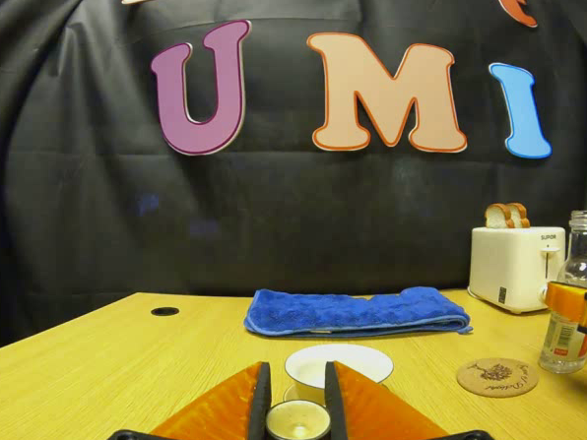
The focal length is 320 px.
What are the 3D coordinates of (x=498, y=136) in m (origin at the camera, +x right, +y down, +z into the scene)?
(0.475, -0.227, 0.597)

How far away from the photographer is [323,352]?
0.251 metres

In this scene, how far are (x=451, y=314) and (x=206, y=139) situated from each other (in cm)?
57.4

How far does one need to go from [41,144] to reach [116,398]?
66.1cm

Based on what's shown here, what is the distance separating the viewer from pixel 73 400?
0.195 m

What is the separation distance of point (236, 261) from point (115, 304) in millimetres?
287

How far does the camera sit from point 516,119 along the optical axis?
23.15 inches

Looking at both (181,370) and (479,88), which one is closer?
(181,370)

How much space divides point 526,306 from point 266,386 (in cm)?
48.3

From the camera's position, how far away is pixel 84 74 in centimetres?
59.6

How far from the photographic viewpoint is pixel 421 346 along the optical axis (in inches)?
13.77

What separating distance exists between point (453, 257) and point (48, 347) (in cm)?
76.2

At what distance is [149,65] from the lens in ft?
2.049

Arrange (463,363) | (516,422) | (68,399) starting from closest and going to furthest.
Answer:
(516,422), (68,399), (463,363)

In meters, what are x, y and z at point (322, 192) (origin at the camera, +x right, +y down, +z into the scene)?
(0.058, -0.063, 0.625)

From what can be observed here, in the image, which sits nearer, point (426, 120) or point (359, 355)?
point (359, 355)

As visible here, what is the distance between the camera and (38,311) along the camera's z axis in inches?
20.56

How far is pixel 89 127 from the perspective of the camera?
619 millimetres

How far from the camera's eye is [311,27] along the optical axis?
1.990 feet

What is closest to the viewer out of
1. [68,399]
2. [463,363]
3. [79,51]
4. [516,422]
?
[516,422]

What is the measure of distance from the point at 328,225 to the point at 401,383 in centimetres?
40.8

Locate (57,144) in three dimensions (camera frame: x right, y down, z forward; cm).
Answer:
(-55.6, -20.9, 57.0)
